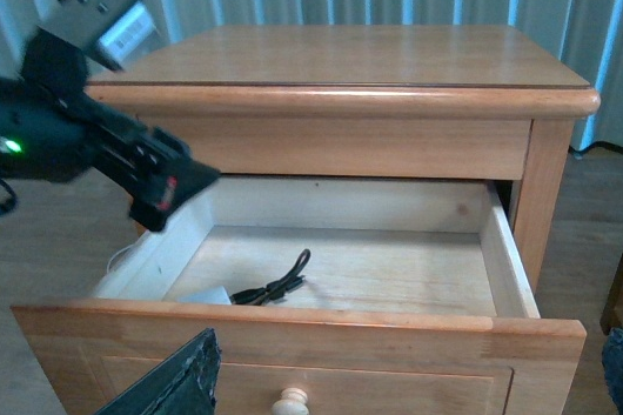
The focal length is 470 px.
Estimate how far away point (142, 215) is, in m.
0.31
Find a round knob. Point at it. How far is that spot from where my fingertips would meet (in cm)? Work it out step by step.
Where the fingertips would meet: pixel (400, 340), depth ~ 10.0 cm
Round knob: pixel (288, 410), depth ~ 31.3 cm
Forward = object depth - fingertip depth = 31.3 - 10.0 = 21.3 cm
Right of the fingertips ~ -5.9 cm
Down from the fingertips ~ 9.6 cm
Total distance = sqrt(forward**2 + right**2 + down**2) = sqrt(21.3**2 + (-5.9)**2 + 9.6**2) = 24.1 cm
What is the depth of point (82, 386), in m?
0.35
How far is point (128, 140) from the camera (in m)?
0.28
